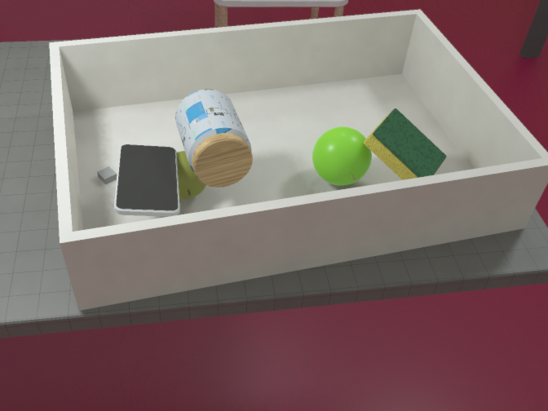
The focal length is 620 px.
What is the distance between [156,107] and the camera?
1.000 m

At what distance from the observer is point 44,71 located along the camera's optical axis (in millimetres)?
1057

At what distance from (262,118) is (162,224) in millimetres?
383

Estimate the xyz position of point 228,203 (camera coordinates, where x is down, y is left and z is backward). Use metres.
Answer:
(-0.003, 0.063, -0.855)

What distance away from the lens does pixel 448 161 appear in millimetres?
946

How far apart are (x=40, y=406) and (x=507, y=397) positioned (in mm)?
1129

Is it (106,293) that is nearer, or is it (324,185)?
(106,293)

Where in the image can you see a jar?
(214, 138)

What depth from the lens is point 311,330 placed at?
163.2 cm

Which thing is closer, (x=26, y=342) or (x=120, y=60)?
(x=120, y=60)

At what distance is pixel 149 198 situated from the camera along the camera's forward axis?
0.716 m

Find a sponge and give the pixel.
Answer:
(404, 148)

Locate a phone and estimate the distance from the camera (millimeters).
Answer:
(147, 181), 746 millimeters

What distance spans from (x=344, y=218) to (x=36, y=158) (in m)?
0.471

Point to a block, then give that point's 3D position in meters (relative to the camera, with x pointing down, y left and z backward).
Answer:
(107, 175), at (-0.042, 0.235, -0.865)

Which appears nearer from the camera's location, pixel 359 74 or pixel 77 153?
pixel 77 153

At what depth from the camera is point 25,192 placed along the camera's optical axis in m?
0.850

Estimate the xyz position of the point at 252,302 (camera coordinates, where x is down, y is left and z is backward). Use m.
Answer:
(0.119, 0.026, -0.751)

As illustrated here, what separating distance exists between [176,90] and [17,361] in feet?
2.962

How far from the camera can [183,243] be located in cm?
68.7

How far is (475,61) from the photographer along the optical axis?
2632 millimetres
